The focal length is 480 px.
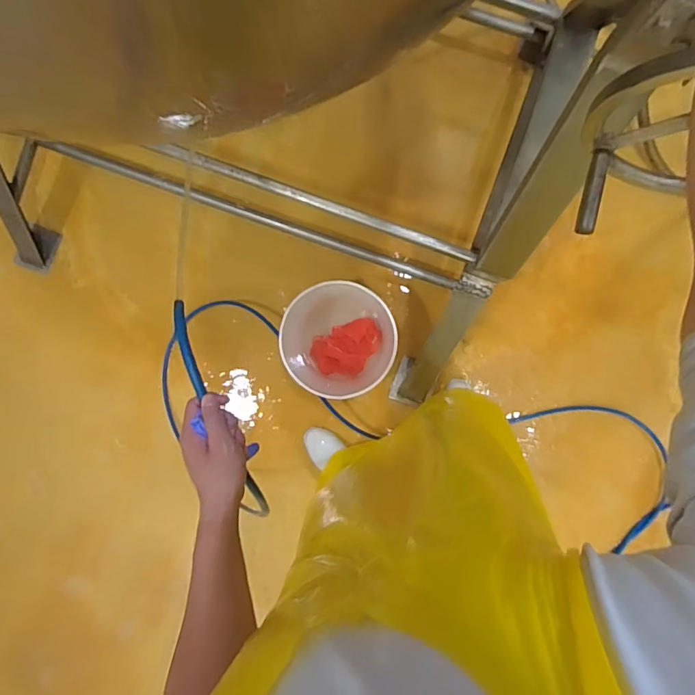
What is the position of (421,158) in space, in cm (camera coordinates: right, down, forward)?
(22.6, -58.2, 148.5)

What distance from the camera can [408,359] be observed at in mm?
1503

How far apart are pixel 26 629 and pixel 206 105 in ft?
6.696

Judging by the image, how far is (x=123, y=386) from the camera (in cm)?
158.7

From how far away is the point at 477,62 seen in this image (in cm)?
150.1

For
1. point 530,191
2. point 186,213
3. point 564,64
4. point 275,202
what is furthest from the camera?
point 186,213

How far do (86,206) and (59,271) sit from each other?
0.213 metres

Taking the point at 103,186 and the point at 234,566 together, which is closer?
the point at 234,566

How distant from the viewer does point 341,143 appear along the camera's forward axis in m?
1.495

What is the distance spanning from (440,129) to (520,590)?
1.442m

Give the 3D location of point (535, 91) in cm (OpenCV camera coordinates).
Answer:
(37.8, -51.3, 96.7)

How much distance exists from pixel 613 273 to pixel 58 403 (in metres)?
1.786

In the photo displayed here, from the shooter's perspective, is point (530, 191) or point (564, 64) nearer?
point (530, 191)

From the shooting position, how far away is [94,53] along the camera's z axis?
1.420ft

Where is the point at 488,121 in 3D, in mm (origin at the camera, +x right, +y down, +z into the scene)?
(429, -689, 1471)

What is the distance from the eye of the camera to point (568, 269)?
1446 millimetres

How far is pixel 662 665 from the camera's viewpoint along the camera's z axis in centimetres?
17.8

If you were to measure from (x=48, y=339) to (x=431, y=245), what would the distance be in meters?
1.230

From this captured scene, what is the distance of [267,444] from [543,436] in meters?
0.828

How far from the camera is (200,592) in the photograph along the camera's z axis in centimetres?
49.3

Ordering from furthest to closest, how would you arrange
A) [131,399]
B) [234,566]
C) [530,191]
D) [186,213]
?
[131,399]
[186,213]
[530,191]
[234,566]

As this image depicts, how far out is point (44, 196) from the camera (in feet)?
4.817

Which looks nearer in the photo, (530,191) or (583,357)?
(530,191)
